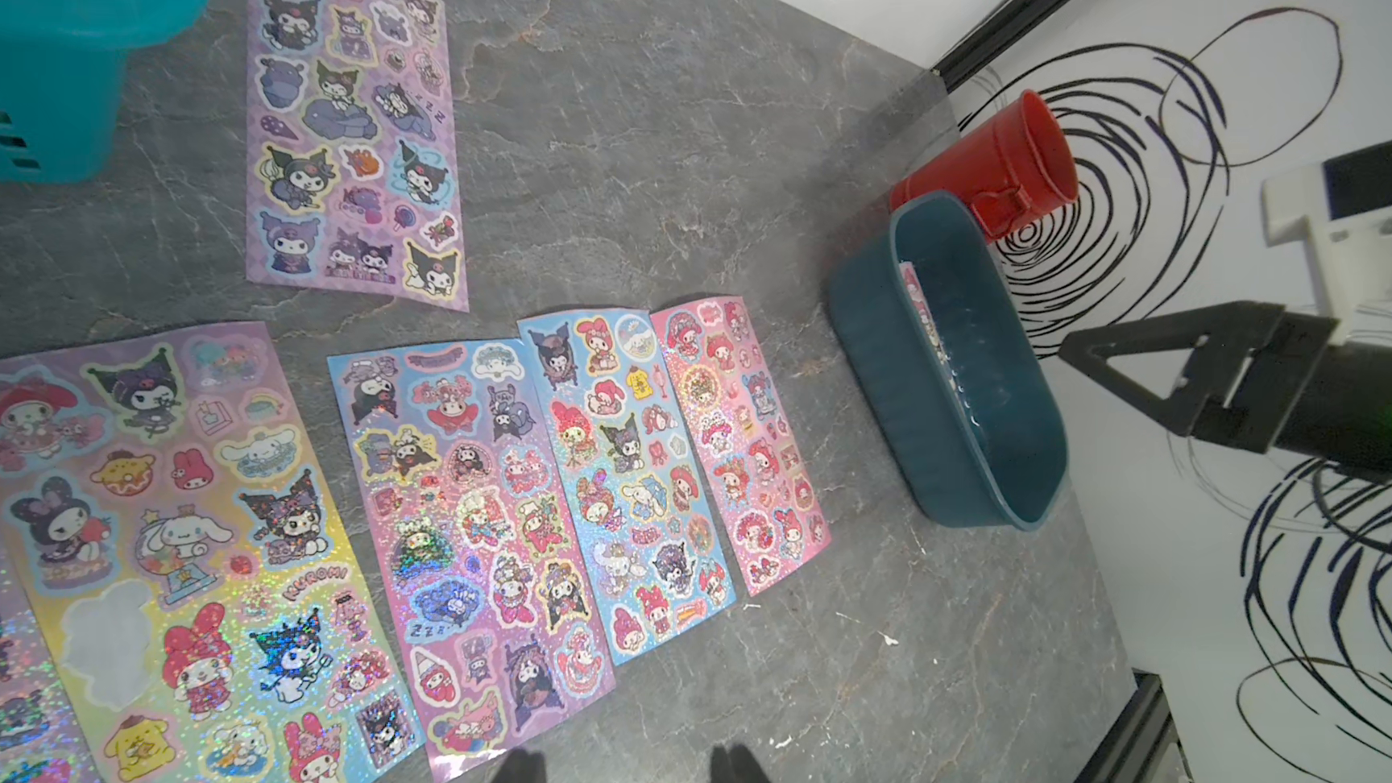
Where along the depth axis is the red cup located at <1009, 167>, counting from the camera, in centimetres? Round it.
~43 cm.
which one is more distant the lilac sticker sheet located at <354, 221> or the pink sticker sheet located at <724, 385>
The pink sticker sheet.
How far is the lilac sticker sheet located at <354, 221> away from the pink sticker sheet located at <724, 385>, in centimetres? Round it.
~21 cm.
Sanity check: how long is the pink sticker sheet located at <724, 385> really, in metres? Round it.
~0.17 m.
